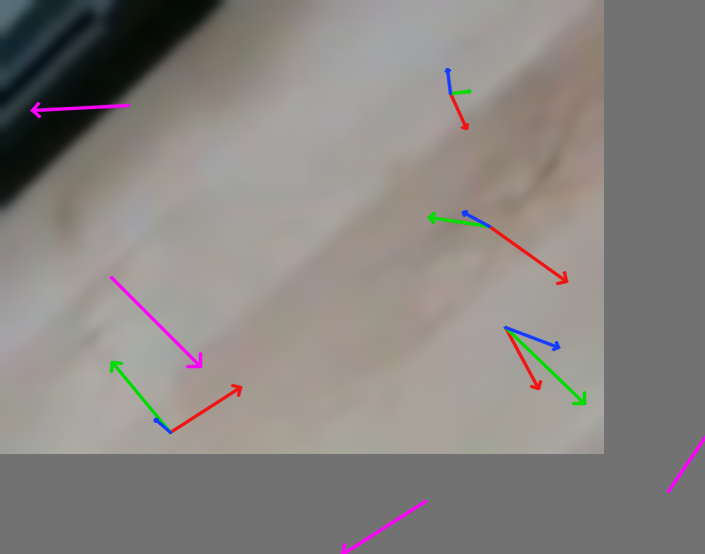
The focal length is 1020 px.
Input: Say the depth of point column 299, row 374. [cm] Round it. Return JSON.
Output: {"result_cm": 26}
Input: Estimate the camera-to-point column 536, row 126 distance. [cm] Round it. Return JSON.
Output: {"result_cm": 24}
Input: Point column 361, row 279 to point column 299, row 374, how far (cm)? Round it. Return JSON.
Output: {"result_cm": 3}
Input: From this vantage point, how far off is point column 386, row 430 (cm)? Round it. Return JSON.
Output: {"result_cm": 23}
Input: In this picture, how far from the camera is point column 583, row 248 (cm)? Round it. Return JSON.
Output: {"result_cm": 22}
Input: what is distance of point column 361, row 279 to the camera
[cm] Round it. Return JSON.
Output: {"result_cm": 26}
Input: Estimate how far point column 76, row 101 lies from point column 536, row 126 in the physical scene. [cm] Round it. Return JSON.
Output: {"result_cm": 15}
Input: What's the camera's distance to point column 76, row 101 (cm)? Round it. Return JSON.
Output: {"result_cm": 33}
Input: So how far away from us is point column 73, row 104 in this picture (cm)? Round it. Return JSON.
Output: {"result_cm": 33}
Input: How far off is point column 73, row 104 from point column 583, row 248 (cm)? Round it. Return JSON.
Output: {"result_cm": 17}
